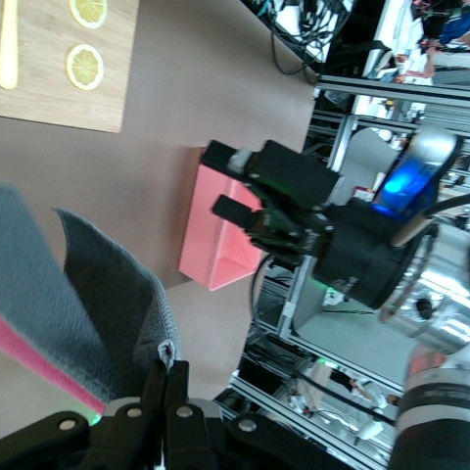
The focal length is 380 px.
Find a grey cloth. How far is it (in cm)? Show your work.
Position in the image: (96, 317)
Edge pixels: (17, 332), (104, 235)
Span in the image = √((104 − 17)² + (332 − 235)²) = 130 px
Real span ≈ 7.4 cm
Distance from the camera = focal length × real span / span in the image = 380 × 7.4 / 130 = 21.6 cm
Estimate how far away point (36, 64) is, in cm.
47.4
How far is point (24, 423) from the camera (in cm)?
66.7
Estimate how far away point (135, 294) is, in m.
0.210
